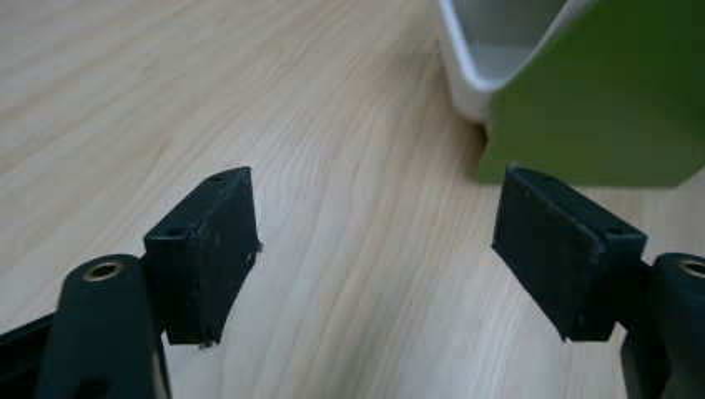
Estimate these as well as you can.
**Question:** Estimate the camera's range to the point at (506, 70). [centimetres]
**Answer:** 27.2

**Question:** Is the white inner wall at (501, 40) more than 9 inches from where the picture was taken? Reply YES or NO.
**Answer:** YES.

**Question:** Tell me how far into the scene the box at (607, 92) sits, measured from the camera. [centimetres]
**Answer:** 16.1

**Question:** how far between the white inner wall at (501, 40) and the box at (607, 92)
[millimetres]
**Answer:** 148

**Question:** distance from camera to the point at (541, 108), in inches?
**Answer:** 6.7

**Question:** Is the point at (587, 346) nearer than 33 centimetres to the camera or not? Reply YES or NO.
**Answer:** YES.

